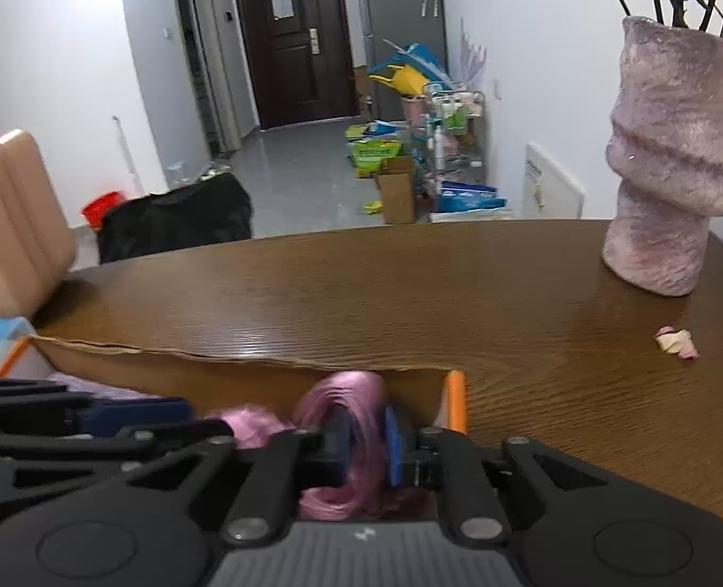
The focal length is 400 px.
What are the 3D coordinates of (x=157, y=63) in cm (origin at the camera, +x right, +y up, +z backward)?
(-145.2, 166.8, -221.5)

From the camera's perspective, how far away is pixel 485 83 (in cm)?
155.4

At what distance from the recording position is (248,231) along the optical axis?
1.038 metres

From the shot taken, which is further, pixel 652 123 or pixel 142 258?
pixel 142 258

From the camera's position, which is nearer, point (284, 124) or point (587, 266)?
point (587, 266)

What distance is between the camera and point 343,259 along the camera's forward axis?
15.38 inches

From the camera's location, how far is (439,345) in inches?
11.19

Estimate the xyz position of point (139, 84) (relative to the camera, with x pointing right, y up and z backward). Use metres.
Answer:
(-1.444, 1.389, -2.033)

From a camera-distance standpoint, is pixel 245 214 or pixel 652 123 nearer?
pixel 652 123

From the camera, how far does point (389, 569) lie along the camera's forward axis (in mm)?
43

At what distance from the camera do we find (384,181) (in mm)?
1922

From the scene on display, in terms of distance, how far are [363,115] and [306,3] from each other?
4.877ft

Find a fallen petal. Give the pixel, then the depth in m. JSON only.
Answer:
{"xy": [678, 342], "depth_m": 0.236}

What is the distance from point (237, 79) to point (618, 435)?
4.521m

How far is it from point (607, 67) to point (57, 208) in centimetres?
100.6

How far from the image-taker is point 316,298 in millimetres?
346

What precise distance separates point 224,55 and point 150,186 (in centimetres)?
189.4

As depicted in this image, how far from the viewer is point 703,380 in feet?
0.699
